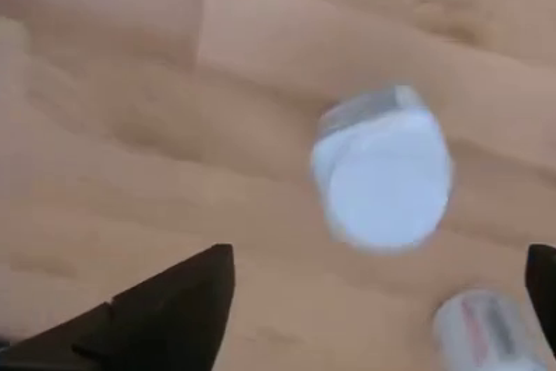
In the eye-in-hand camera, the up/down gap between the gripper's aim and the white-capped bottle at (381, 181) is 0.005 m up.
Projected onto the approach axis, the distance from the fingertips to the white-capped bottle at (381, 181) comes to 0.041 m.
